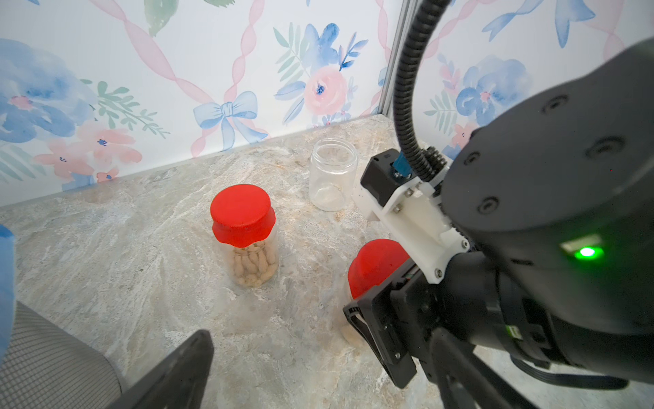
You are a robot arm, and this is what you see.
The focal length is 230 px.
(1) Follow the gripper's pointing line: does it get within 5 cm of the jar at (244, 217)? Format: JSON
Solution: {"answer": false}
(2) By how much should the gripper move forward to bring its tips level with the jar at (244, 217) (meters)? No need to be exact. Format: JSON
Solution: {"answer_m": 0.15}
